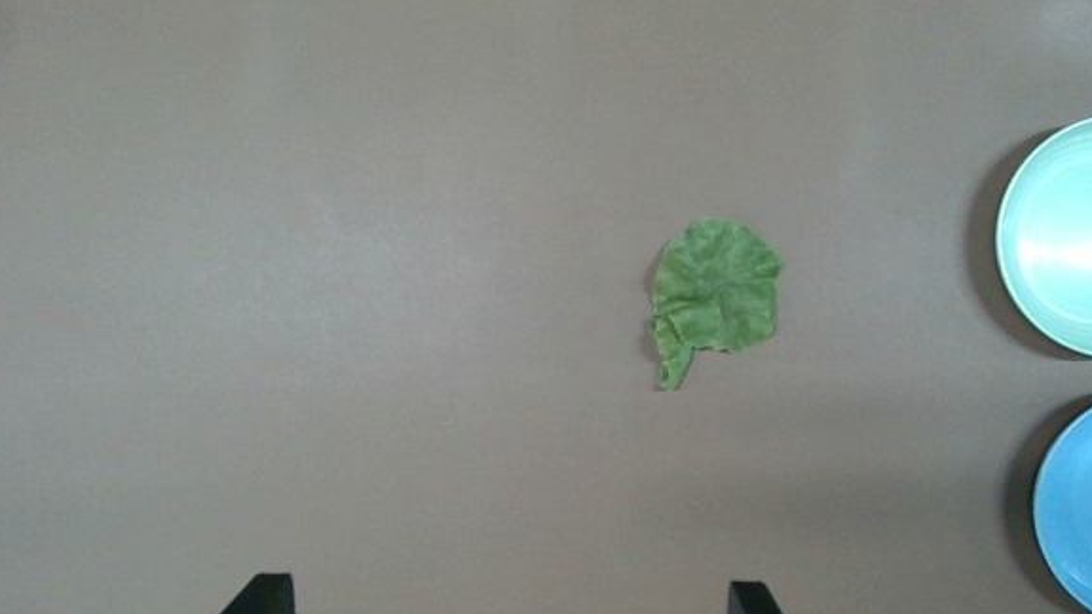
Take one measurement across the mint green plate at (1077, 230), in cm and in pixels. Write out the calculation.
True size ≈ 18.6 cm
Edge pixels: (1077, 124), (1077, 350)
Size in the image = 350 − 124 = 226 px
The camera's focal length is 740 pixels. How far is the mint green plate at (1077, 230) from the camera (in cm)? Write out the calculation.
Depth = focal length × true size ÷ size in the image = 740 × 18.6 ÷ 226 = 60.9 cm
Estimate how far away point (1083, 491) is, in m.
0.608
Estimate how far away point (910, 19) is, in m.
0.623
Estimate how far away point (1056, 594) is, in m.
0.618
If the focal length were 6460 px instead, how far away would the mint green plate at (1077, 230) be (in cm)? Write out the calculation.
Depth = focal length × true size ÷ size in the image = 6460 × 18.6 ÷ 226 = 531.7 cm
